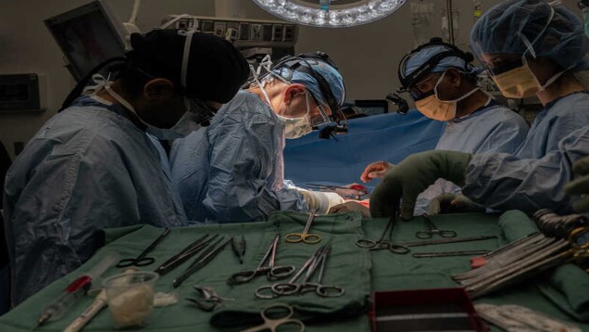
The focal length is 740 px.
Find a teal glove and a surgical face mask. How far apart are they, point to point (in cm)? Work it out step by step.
Teal glove: pixel (417, 180), depth ≈ 127.6 cm
Surgical face mask: pixel (170, 132), depth ≈ 144.8 cm
Offset across the image ≈ 47.6 cm
Depth offset = 144.8 - 127.6 = 17.2 cm
Distance = √(offset across the image² + depth offset²) = √(47.6² + 17.2²) = 50.6 cm
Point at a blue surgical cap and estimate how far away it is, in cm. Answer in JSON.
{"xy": [534, 31], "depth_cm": 162.7}
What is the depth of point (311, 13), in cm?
162.6
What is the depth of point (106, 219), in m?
1.196
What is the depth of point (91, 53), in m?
2.037
